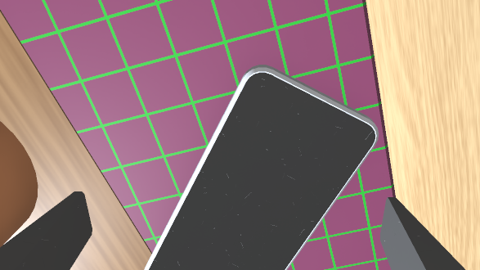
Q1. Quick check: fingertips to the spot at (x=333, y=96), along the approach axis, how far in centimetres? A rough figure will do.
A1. 7cm

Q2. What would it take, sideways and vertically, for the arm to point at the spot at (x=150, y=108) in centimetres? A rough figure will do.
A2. 5cm left, then 1cm up

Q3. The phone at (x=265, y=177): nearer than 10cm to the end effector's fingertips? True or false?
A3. True

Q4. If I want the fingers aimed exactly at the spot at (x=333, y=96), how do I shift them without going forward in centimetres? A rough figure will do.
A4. 4cm right, then 1cm up

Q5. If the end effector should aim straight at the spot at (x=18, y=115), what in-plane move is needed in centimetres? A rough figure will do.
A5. 11cm left, then 0cm up

